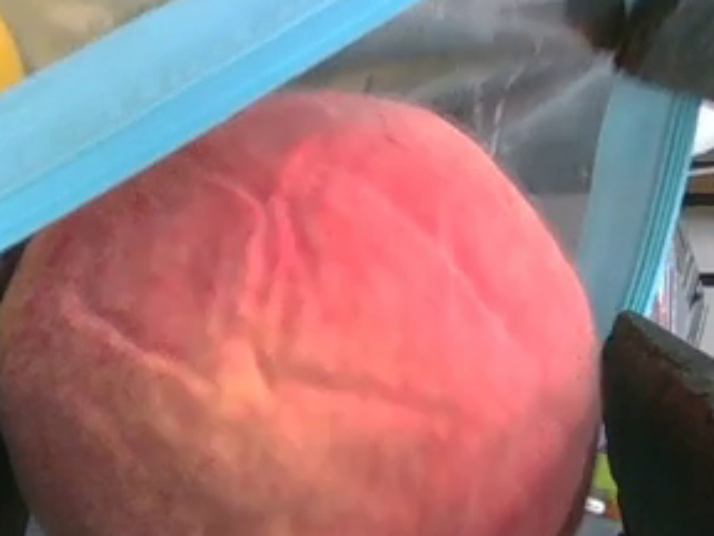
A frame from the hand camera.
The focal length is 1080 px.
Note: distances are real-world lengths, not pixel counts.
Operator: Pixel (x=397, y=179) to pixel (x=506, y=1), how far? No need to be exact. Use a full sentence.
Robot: The segment joining pixel (x=397, y=179) and pixel (x=506, y=1) has a length of 1 inch.
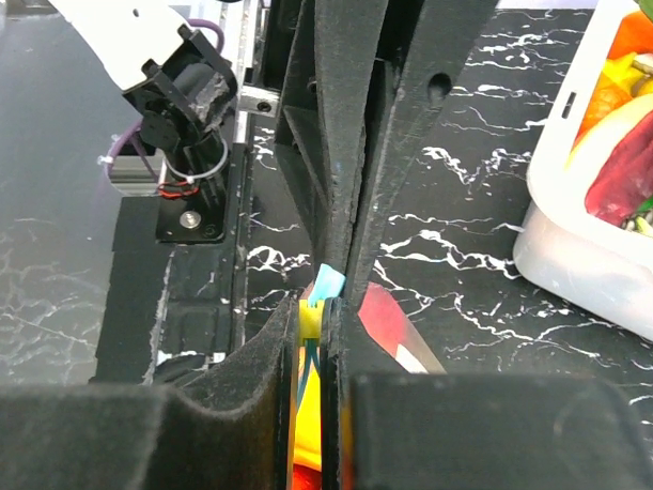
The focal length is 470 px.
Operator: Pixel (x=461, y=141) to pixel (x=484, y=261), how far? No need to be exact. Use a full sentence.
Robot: The segment joining pixel (x=461, y=141) and pixel (x=484, y=261) has a length of 6 inches.
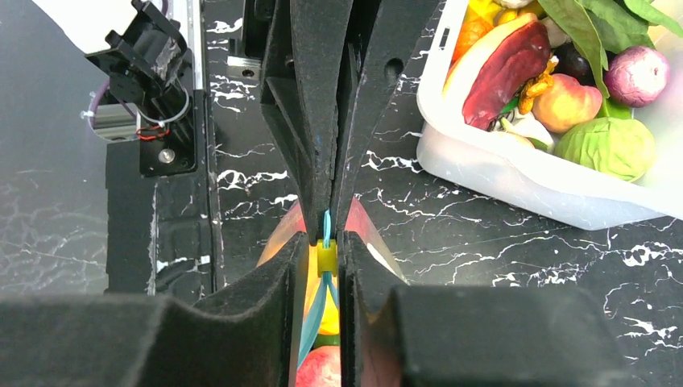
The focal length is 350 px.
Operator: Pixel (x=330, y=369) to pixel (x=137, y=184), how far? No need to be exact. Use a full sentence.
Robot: The segment joining pixel (x=330, y=369) and pixel (x=137, y=184) has a length of 14 inches.
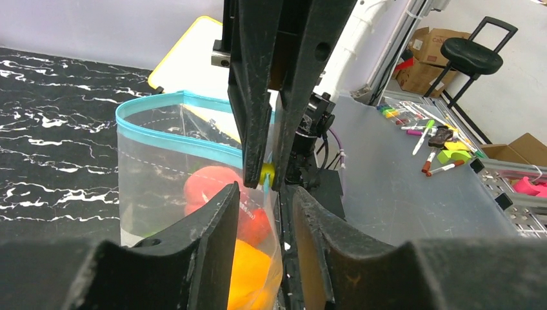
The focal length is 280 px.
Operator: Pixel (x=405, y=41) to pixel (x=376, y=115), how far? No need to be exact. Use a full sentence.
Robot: The segment joining pixel (x=405, y=41) and pixel (x=376, y=115) has a length of 8 inches.
